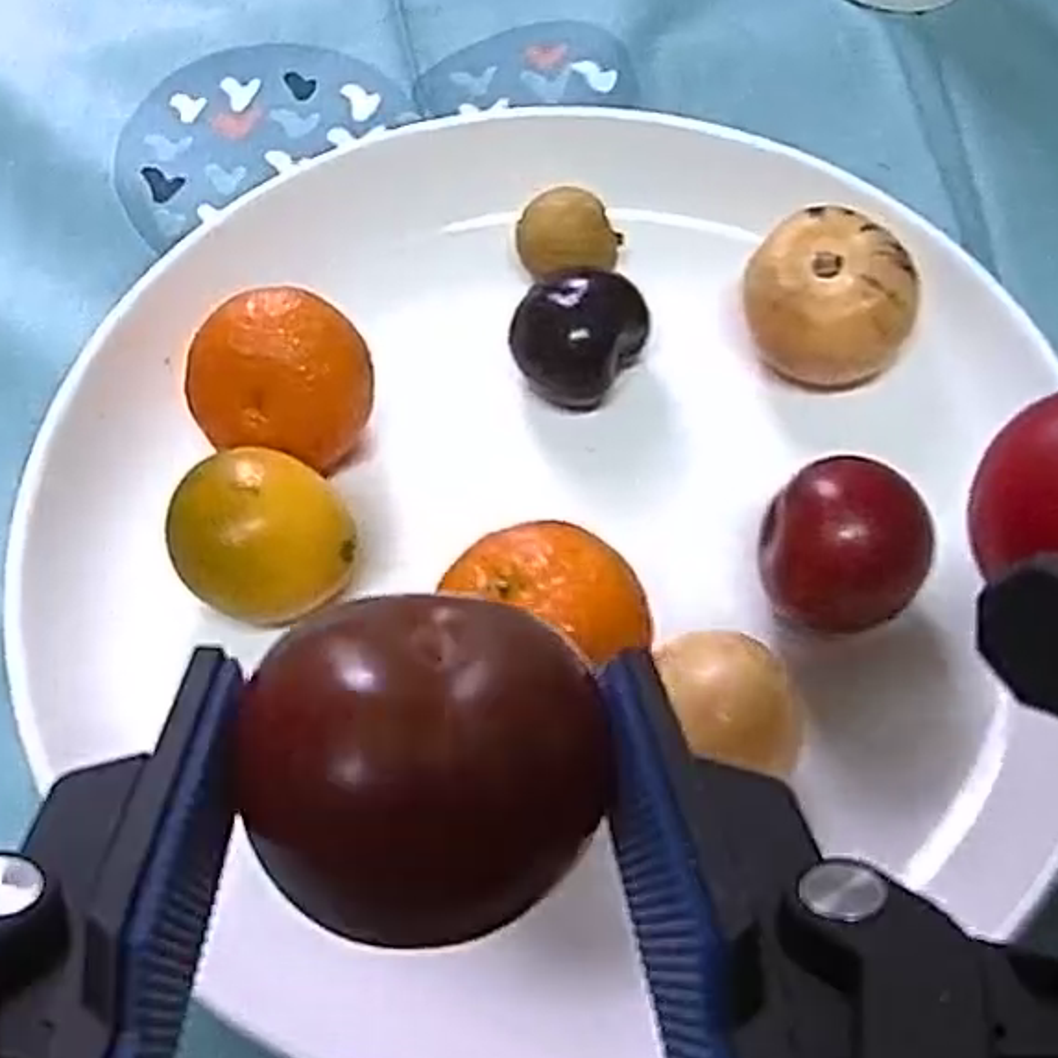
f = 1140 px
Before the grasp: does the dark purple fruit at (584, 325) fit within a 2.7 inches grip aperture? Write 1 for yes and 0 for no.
1

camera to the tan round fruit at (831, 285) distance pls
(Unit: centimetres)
Somewhere near 26.4 centimetres.

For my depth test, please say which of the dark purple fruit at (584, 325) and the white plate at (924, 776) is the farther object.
The dark purple fruit is more distant.

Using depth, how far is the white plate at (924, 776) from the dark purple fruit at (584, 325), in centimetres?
The distance is about 13.2 centimetres.

